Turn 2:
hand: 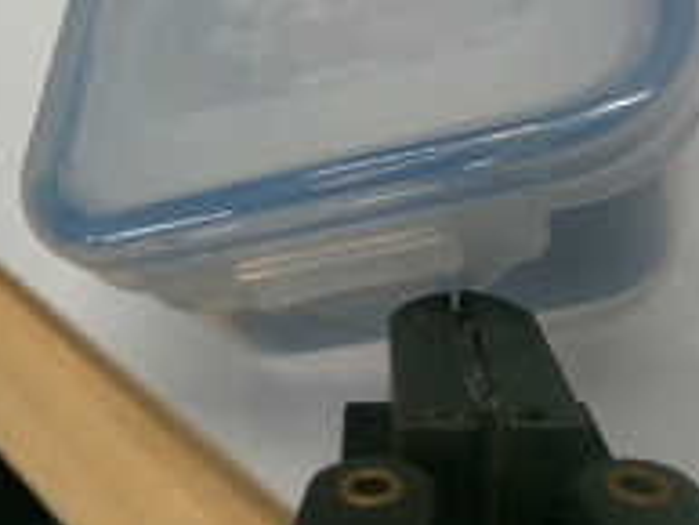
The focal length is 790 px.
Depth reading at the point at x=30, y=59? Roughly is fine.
23 centimetres

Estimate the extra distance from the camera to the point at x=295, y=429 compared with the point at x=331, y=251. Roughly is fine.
5 centimetres

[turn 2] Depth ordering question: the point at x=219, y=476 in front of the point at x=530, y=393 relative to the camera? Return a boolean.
false

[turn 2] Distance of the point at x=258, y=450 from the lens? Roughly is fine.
15 centimetres

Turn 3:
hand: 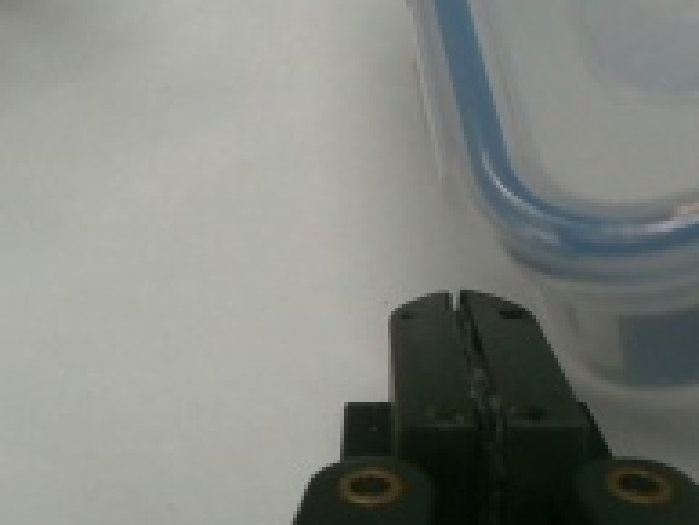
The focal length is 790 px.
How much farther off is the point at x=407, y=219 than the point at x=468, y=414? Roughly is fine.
8 centimetres

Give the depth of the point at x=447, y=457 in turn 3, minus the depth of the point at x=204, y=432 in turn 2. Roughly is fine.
-8 centimetres

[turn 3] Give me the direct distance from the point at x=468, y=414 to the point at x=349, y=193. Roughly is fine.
9 centimetres

